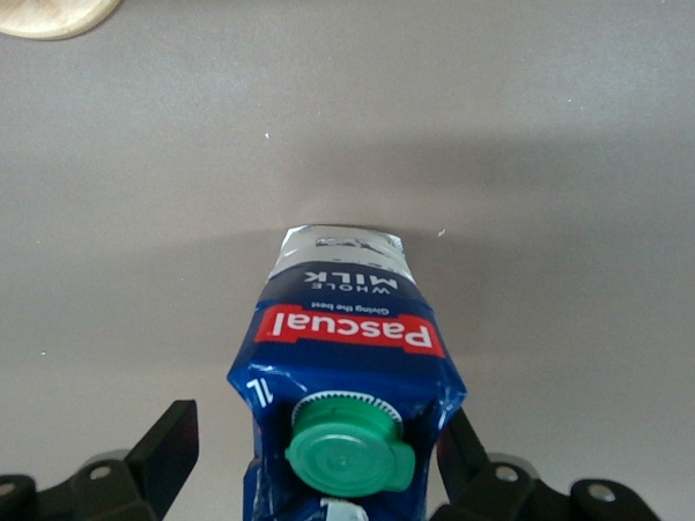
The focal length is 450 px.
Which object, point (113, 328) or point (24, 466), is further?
point (24, 466)

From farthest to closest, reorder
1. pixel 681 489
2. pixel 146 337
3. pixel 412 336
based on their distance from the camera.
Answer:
pixel 681 489
pixel 146 337
pixel 412 336

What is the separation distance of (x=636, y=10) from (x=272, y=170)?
238 mm

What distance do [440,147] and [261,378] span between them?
0.209 metres

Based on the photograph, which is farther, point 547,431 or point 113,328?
point 547,431

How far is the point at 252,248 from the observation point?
30.2 cm

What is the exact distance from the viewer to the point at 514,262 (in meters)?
0.310

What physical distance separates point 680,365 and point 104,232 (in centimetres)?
42.9

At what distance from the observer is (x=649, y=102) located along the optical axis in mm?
280

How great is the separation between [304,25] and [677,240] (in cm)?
28.5

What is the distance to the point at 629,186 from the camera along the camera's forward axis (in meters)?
0.296

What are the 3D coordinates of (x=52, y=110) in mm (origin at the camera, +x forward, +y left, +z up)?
(273, 182, 93)

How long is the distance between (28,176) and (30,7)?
9.8cm

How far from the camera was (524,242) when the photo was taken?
306 mm

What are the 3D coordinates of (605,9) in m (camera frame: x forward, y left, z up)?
(0.264, -0.152, 0.148)

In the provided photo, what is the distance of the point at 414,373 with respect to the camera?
4.97 inches

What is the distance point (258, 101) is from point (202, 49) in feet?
0.141

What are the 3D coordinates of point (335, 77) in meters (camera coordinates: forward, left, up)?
(0.272, 0.007, 0.111)

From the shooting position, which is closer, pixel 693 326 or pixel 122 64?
pixel 122 64

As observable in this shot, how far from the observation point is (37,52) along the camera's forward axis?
263 mm

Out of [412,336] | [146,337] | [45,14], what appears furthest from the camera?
[146,337]

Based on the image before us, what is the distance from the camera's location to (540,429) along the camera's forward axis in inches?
13.88

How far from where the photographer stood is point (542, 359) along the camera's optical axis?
0.334m
